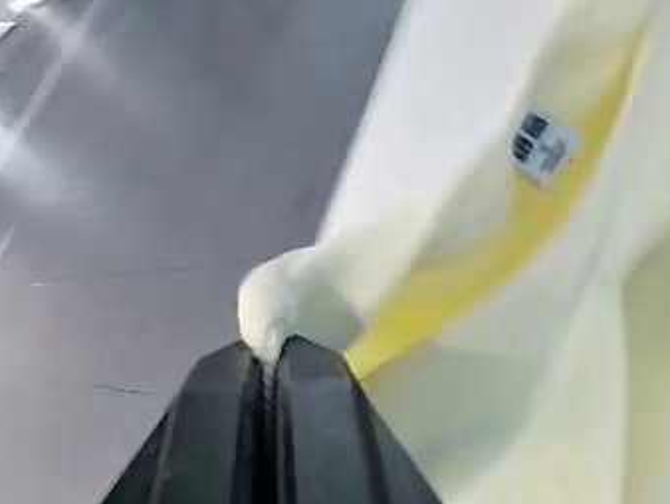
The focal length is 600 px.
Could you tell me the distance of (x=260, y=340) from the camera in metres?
0.09

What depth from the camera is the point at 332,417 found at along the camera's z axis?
67 mm

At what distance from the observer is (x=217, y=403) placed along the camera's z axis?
71 mm

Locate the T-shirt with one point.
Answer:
[611, 157]

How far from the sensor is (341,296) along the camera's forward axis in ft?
0.33

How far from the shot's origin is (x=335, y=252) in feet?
0.33
